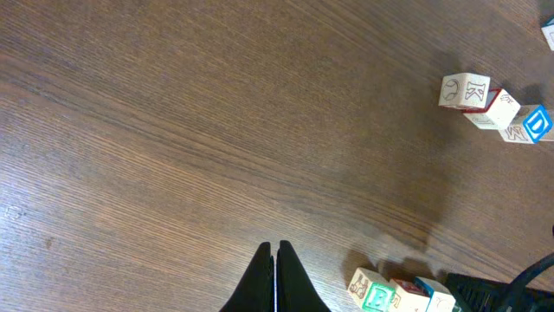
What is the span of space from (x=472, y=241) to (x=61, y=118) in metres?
0.440

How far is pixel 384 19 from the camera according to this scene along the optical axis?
27.6 centimetres

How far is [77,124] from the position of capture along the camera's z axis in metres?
0.232

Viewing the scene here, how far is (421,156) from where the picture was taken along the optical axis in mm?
302

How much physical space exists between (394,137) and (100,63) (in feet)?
0.922

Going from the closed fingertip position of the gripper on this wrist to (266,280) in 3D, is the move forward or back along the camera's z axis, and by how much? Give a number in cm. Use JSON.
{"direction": "back", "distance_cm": 2.8}

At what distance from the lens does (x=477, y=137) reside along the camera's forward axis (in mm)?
314

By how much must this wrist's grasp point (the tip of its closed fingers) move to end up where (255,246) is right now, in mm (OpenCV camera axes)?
(-21, 54, 180)

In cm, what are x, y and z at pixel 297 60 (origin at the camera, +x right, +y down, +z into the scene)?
(1.8, -9.1, 26.3)

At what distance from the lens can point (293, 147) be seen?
27.2cm

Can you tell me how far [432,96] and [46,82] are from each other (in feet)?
1.175

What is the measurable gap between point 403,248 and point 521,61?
0.818 feet

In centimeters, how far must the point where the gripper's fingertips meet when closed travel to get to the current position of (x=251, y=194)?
17.5

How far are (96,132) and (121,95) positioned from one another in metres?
0.037

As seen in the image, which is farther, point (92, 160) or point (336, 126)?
point (336, 126)

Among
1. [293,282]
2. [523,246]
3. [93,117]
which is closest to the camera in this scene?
[293,282]

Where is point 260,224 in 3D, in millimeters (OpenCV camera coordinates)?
(-17, 65, 274)

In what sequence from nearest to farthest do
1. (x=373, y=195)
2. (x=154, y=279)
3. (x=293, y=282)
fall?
(x=293, y=282) < (x=154, y=279) < (x=373, y=195)

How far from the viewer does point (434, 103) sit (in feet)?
0.977

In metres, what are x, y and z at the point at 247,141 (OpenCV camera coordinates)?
(-0.029, -0.014, 0.262)

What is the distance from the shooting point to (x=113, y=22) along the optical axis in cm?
22.9

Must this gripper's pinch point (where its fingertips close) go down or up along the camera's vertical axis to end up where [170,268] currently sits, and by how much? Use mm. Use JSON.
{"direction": "down", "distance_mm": 70}

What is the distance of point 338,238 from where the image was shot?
0.292 meters

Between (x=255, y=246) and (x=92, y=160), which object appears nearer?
(x=92, y=160)

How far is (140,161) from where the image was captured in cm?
24.5

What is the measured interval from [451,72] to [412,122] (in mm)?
70

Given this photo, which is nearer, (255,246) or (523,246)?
(255,246)
